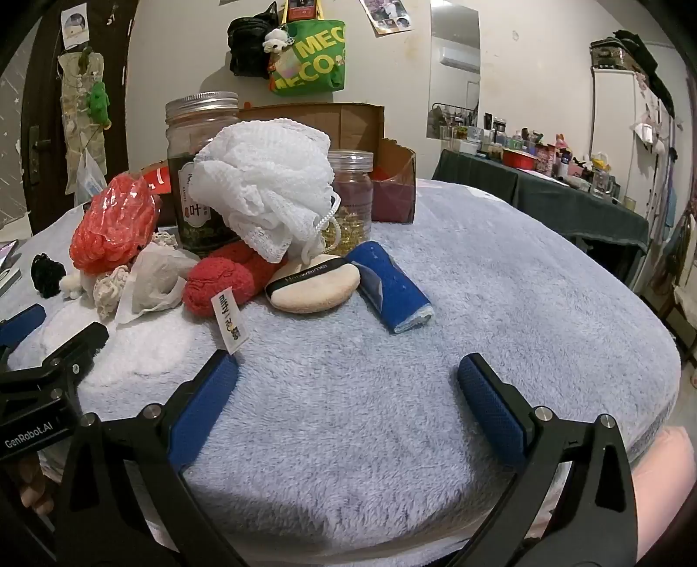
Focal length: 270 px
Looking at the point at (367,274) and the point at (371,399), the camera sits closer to the point at (371,399).
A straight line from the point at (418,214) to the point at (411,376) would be 8.9 inches long.
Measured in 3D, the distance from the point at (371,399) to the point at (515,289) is 5.3 inches.
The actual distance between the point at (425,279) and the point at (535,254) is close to 5.8 inches.
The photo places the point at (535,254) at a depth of 8.7 inches.
